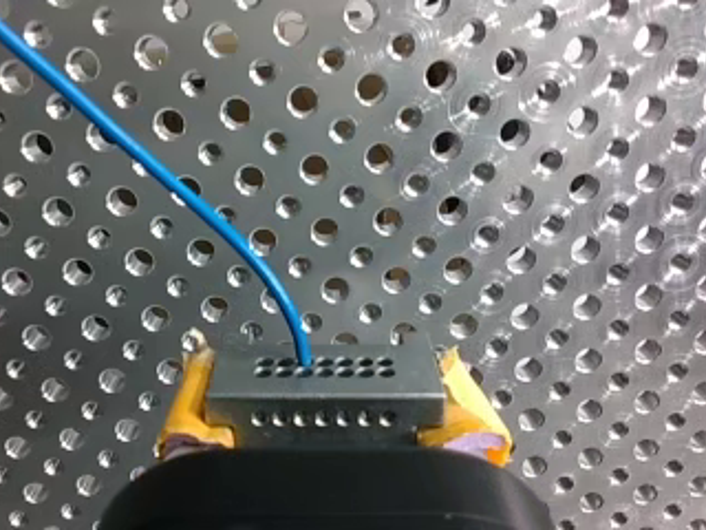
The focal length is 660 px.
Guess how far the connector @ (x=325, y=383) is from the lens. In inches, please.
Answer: 4.8 inches.
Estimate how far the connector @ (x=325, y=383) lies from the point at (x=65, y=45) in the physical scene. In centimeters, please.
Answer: 13.0 centimeters.
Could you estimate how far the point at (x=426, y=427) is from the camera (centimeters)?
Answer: 12.1 centimeters.
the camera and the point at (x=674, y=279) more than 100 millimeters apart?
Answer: Yep.
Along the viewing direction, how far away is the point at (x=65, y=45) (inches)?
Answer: 7.3 inches.
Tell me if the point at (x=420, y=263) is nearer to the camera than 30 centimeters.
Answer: Yep.
